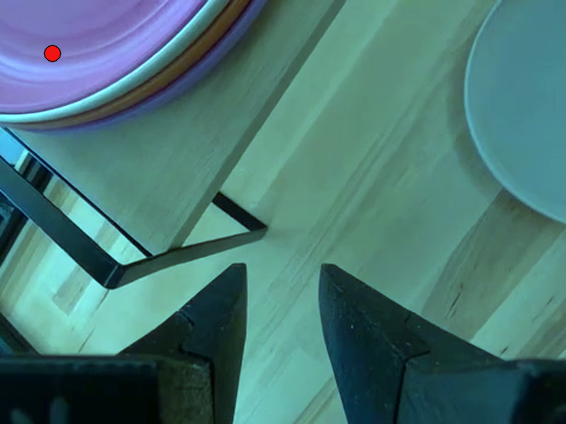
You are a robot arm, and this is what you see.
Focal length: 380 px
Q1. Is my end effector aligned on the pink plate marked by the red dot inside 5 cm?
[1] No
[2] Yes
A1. 1

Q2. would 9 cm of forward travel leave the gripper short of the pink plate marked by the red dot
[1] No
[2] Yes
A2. 1

